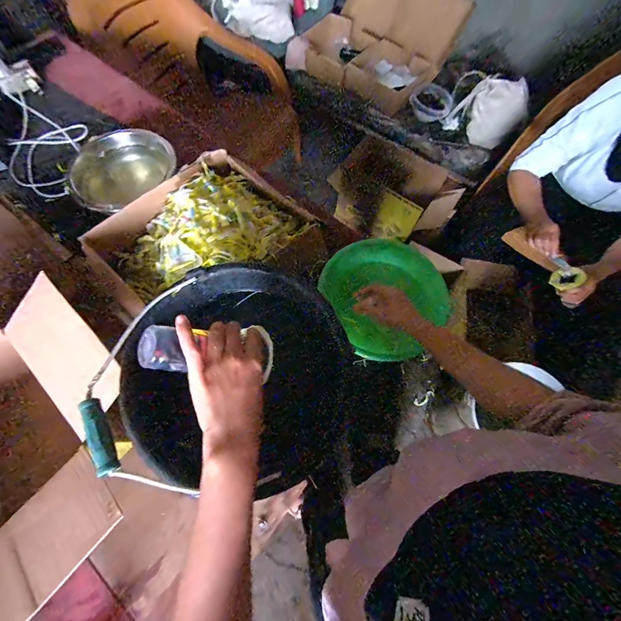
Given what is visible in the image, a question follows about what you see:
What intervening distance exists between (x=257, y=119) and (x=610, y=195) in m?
1.395

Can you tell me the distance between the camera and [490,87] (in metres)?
1.150

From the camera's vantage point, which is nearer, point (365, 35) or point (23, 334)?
point (23, 334)

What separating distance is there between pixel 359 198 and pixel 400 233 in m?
0.274

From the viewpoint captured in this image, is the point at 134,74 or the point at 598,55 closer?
the point at 598,55

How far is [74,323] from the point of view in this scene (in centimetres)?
43.4

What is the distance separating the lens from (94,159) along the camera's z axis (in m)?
0.672

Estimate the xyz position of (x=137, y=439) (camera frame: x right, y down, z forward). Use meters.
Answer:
(-0.186, 0.138, 0.336)

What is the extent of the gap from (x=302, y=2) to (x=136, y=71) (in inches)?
30.53

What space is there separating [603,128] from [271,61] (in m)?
1.206

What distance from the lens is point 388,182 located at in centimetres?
136.0

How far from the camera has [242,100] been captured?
4.716 ft

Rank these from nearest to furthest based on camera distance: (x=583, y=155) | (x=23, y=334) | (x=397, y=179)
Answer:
(x=23, y=334), (x=583, y=155), (x=397, y=179)

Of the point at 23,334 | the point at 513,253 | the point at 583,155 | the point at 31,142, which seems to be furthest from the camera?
the point at 513,253

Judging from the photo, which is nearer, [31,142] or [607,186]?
[31,142]

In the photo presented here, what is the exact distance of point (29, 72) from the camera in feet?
2.746

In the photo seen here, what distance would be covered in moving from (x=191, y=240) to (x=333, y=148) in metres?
1.152

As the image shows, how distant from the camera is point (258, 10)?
1.204 meters

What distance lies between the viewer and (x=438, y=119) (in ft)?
4.193

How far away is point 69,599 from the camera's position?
0.467 metres

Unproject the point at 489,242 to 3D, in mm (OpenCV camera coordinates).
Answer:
(707, -268, 1237)

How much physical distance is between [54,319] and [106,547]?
369mm

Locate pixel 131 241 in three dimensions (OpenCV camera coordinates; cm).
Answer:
(-34.5, -13.2, 60.3)
